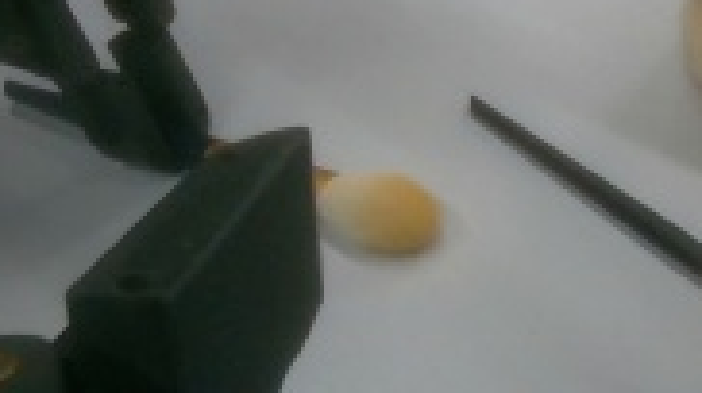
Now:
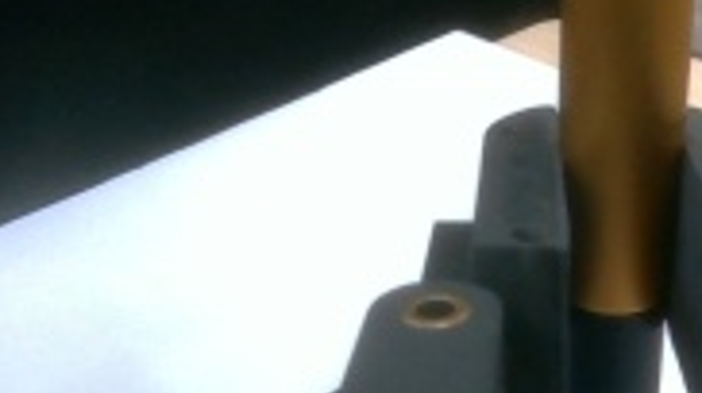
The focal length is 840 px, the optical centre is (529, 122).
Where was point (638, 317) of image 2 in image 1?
moved
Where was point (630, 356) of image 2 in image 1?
moved
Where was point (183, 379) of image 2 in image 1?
out of view
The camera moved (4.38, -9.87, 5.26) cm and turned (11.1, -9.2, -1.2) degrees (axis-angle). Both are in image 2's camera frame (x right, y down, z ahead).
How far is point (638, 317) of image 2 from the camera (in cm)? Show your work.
Same point in image 1: it moved, so can't triangulate
Estimated depth ≈ 9.8 cm
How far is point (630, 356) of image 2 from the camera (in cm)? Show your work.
Same point in image 1: it moved, so can't triangulate
Estimated depth ≈ 10.0 cm
